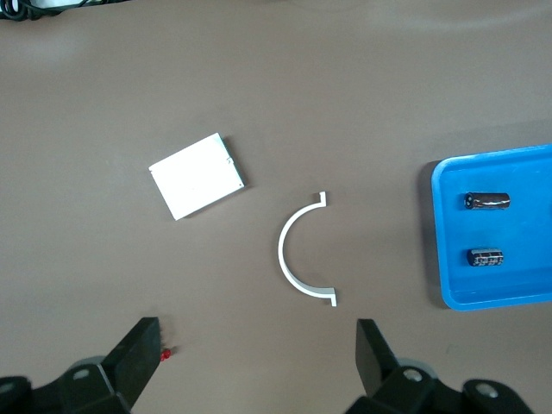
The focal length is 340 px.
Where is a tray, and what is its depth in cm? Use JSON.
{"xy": [518, 228], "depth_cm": 58.3}
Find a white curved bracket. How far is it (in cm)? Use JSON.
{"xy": [319, 292], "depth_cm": 58.2}
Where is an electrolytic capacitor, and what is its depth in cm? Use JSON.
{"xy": [474, 200], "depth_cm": 55.9}
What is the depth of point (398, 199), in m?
0.58
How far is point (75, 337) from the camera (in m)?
0.62
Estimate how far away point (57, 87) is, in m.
0.58
